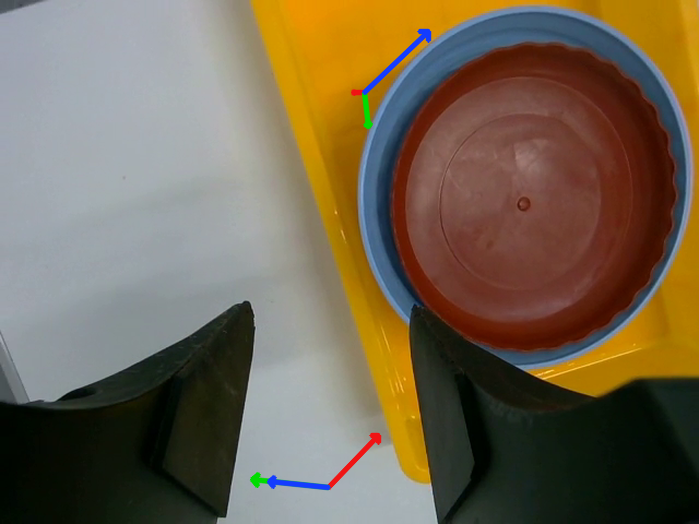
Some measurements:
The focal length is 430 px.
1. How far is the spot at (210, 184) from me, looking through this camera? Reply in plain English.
Somewhere near 31.4 cm.
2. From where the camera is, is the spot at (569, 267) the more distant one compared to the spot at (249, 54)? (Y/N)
N
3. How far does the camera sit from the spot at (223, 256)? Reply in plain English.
About 32.0 cm from the camera.
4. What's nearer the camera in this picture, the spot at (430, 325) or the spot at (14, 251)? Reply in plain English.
The spot at (430, 325) is nearer.
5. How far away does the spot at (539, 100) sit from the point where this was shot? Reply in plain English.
Looks like 24.6 cm.
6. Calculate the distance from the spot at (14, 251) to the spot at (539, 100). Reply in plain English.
Somewhere around 37.9 cm.
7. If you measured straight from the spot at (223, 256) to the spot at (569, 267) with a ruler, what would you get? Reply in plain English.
I'd say 23.7 cm.
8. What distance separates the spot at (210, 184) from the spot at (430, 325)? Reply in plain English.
Looks like 24.2 cm.
